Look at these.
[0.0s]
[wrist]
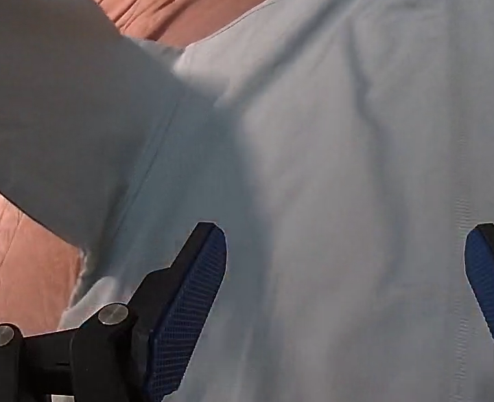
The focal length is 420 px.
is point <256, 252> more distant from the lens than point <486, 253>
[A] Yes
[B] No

A

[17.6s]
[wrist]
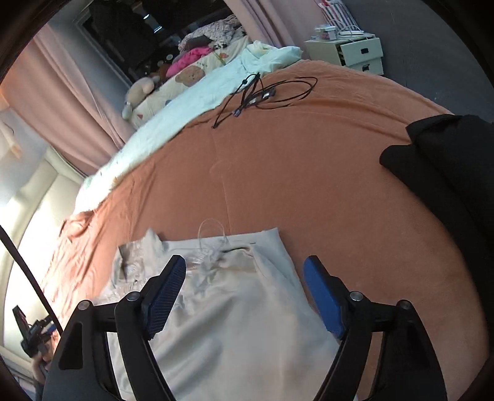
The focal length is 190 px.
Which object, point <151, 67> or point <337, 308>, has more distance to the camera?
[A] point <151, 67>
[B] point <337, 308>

A

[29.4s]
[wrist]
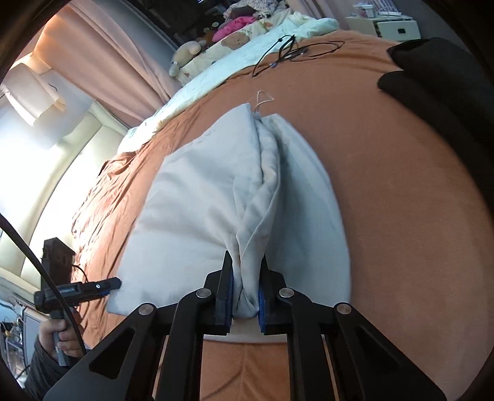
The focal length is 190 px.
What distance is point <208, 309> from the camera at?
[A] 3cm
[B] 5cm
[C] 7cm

C

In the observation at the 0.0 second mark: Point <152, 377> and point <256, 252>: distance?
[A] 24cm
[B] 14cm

A

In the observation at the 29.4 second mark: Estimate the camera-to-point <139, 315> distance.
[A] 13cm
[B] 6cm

B

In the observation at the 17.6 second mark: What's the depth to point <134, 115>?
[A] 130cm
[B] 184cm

A

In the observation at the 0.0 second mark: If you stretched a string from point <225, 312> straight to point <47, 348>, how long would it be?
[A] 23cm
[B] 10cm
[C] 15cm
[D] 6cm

A

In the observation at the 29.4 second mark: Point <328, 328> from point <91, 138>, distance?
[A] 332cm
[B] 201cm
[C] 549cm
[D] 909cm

B

